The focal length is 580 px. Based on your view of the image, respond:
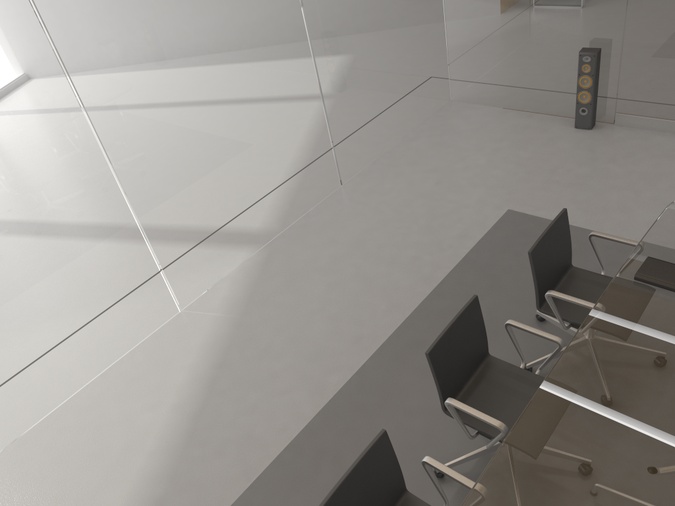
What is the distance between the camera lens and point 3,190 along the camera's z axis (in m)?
3.18

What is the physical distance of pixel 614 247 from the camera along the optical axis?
3.99 metres

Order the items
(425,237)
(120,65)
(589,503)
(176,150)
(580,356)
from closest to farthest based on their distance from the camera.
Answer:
(589,503), (580,356), (120,65), (176,150), (425,237)

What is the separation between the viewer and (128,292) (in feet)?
13.0

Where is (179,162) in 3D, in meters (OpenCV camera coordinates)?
(-1.07, -0.62, 3.97)

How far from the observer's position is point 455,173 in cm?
514

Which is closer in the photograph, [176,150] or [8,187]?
[8,187]

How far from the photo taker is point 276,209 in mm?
4797

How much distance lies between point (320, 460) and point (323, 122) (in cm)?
285

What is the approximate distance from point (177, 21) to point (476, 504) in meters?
3.21

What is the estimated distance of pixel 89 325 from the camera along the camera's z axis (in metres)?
3.80

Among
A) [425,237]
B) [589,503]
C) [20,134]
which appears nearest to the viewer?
[589,503]

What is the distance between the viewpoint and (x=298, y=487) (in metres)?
3.01

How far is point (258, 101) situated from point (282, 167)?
59 centimetres

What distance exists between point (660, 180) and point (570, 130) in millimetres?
1072

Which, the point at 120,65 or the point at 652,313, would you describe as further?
the point at 120,65

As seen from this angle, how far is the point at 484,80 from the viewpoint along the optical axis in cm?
590

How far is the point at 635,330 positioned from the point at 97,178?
304cm

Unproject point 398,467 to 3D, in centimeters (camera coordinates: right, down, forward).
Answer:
(24, 86, 233)

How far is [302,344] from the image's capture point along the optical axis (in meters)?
3.83

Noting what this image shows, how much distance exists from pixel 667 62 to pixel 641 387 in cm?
350

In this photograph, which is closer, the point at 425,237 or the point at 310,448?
the point at 310,448

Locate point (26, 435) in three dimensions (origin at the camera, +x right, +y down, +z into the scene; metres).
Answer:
(-1.95, 1.14, 3.66)
